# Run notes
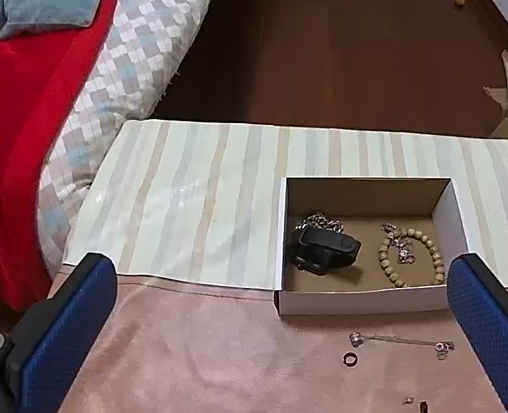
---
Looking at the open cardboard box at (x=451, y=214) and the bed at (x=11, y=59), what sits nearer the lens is the open cardboard box.
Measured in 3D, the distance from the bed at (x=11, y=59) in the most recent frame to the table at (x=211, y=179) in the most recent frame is 42 cm.
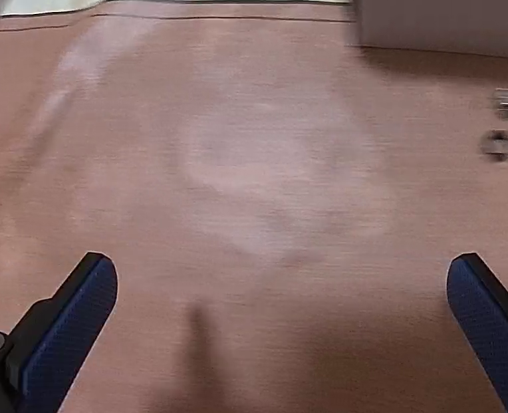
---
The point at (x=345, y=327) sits 16 cm from the camera.
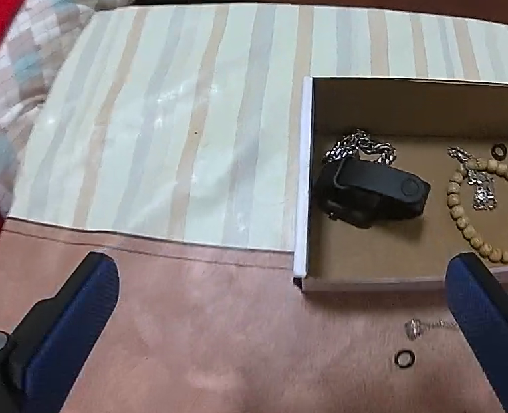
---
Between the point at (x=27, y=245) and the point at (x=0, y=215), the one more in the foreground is the point at (x=27, y=245).
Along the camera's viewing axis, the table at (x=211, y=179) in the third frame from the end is 48 cm out.
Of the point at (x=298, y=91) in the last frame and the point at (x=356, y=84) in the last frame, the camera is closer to the point at (x=356, y=84) in the last frame.
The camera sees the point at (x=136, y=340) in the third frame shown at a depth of 26 cm.
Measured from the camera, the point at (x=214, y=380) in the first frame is 36 cm away.
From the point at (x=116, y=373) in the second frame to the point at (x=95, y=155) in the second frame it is 11 cm.
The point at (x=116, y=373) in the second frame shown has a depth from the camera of 17 cm.
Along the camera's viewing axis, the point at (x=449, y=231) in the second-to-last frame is 15 cm out.
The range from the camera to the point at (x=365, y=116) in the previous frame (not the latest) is 17 cm.
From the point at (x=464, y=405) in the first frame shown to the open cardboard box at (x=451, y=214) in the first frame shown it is 20 cm.
